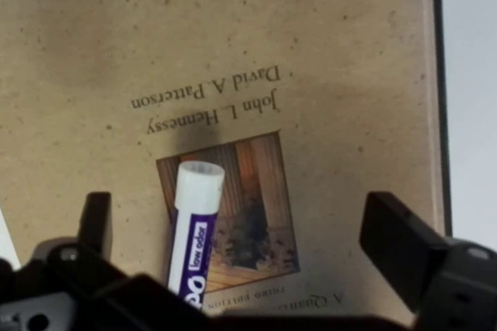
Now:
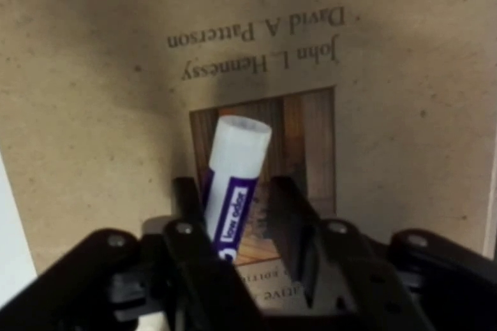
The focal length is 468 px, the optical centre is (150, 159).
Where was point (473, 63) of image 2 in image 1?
[397, 104]
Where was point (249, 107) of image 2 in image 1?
[206, 153]
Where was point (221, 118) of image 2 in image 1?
[182, 164]
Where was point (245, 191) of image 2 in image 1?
[205, 225]
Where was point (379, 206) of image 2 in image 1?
[333, 232]
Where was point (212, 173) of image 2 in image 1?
[177, 211]
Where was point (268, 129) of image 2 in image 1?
[222, 171]
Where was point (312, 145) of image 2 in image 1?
[266, 181]
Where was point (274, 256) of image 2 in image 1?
[246, 281]
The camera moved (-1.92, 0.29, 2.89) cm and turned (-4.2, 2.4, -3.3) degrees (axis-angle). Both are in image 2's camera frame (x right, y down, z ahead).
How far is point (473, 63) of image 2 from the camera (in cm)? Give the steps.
In image 1: (397, 104)
Lens distortion: small
With the camera's turn undone = (397, 104) rotated by (4.2, -2.4, 3.3) degrees = (378, 84)
Disparity in x = 378 - 473 = -95 px
Pixels from centre = 378 - 150 = 228 px
Depth = (focal length * move right - pixels from centre * move ahead) / disparity = (468 * (-1.92) - 228 * 2.89) / (-95) = (-898.56 - 658.92) / (-95) = -1557.48 / (-95) = 16.4 cm
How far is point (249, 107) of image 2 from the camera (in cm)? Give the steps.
In image 1: (206, 153)
Lens distortion: small
With the camera's turn undone = (206, 153) rotated by (4.2, -2.4, 3.3) degrees = (188, 121)
Disparity in x = 188 - 249 = -61 px
Pixels from centre = 188 - 150 = 38 px
Depth = (focal length * move right - pixels from centre * move ahead) / disparity = (468 * (-1.92) - 38 * 2.89) / (-61) = (-898.56 - 109.82) / (-61) = -1008.38 / (-61) = 16.5 cm
